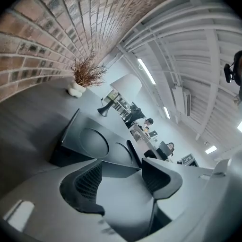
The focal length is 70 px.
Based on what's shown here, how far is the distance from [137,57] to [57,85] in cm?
340.4

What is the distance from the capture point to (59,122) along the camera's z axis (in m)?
0.193

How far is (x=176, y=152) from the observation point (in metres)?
3.197

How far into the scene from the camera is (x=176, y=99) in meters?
2.505

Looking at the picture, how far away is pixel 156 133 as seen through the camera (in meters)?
1.869

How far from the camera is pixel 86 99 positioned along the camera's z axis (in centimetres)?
50.3

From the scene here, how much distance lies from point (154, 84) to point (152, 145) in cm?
244.6

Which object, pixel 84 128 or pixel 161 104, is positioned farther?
pixel 161 104

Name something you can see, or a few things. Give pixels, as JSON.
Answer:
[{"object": "white ribbed ceiling", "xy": [193, 61]}]

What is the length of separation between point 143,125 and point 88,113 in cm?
199.2

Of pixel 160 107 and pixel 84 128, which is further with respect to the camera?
pixel 160 107

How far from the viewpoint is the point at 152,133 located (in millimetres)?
1838

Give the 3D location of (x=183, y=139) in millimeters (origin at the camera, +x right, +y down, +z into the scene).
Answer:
(3595, 1059, 3293)

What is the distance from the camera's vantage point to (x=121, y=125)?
0.699 meters

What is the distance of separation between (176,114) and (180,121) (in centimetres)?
94.1

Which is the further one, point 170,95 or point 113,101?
point 170,95

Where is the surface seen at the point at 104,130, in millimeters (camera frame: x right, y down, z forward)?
(-52, 30, 225)

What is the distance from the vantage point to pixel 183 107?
245.4 centimetres
